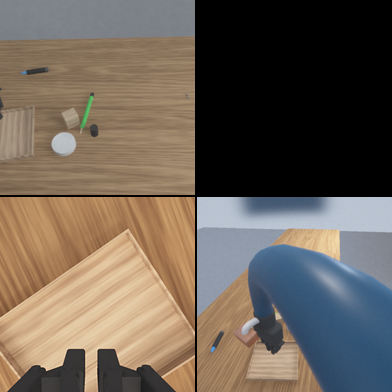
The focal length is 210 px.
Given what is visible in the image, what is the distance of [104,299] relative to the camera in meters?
0.197

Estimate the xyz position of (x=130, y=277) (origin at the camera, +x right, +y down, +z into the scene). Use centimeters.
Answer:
(3.0, -1.6, 19.6)

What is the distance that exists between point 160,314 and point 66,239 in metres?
0.111

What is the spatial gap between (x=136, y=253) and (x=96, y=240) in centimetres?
3.8

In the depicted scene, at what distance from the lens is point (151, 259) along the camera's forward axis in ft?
0.649

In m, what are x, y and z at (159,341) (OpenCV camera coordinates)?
(0.058, 0.045, 0.204)

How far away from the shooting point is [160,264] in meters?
0.199

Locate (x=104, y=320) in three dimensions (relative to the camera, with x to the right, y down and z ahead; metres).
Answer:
(0.007, 0.024, 0.199)

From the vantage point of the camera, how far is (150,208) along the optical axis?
0.632ft

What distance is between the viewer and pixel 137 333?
202mm

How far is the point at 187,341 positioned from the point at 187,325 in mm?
21

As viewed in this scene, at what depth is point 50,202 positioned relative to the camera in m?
0.188

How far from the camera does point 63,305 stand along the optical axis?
196 mm

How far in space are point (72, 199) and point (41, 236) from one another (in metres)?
0.042

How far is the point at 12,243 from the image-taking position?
190mm

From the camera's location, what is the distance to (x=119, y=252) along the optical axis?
0.193 metres
